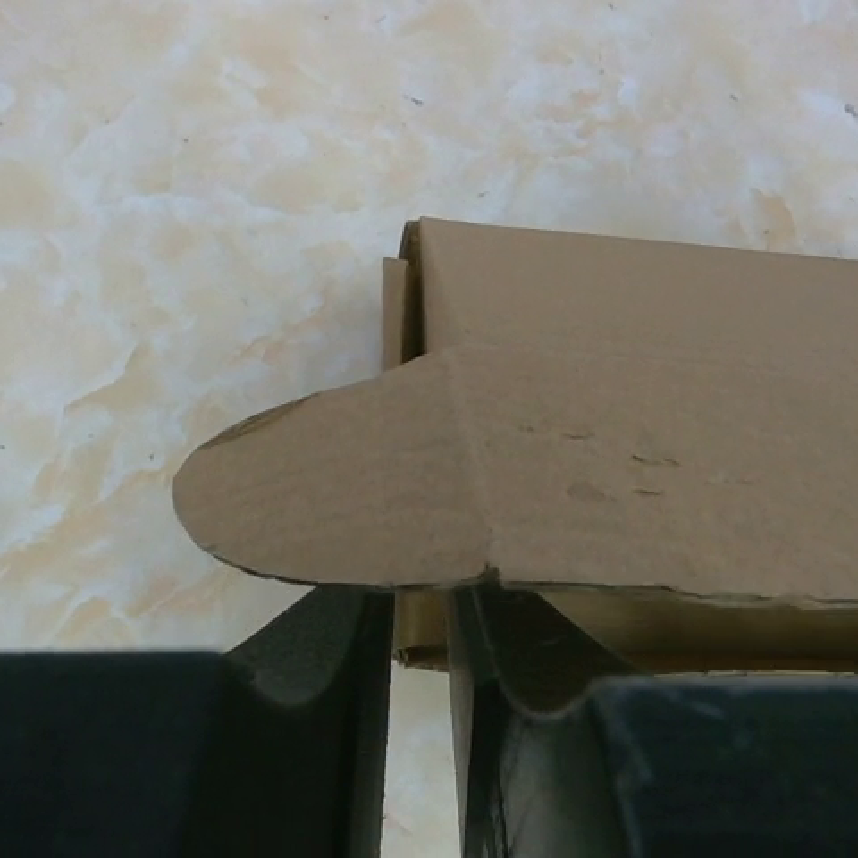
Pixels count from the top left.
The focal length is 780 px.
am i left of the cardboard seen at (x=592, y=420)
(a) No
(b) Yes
(b)
